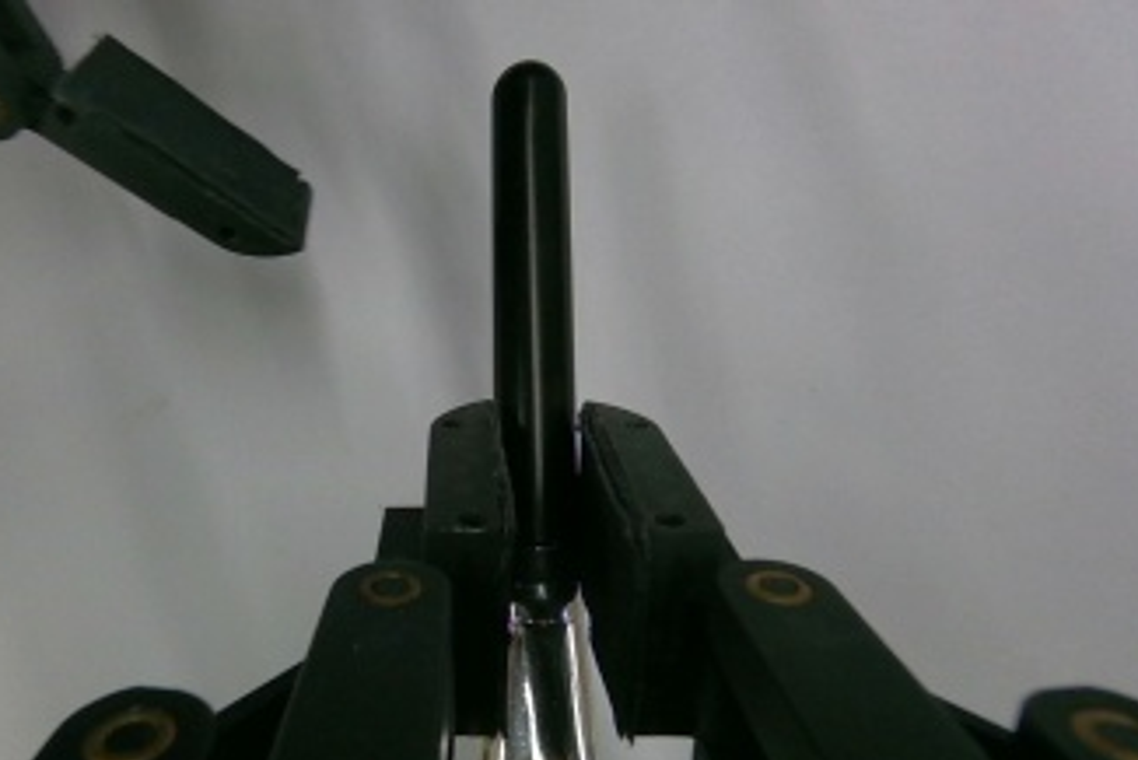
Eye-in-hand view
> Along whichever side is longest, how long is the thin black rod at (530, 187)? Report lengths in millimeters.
I'd guess 64 millimeters.
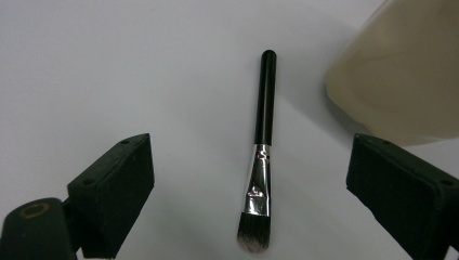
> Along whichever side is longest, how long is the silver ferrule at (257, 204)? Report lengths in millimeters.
I'd guess 45 millimeters.
